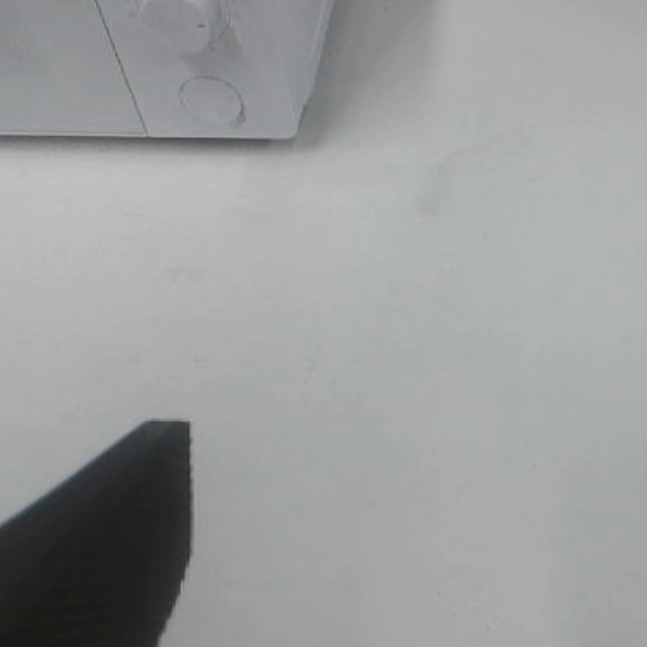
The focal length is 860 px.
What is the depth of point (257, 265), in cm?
48.2
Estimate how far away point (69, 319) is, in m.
0.458
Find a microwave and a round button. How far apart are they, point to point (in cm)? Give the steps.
Microwave: at (110, 6), depth ≈ 46.2 cm
Round button: at (207, 98), depth ≈ 50.6 cm
Offset in the image plane ≈ 5.7 cm
Depth offset = 50.6 - 46.2 = 4.4 cm
Straight-line distance = √(offset in the image plane² + depth offset²) = √(5.7² + 4.4²) = 7.2 cm
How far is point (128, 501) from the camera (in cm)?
9.6
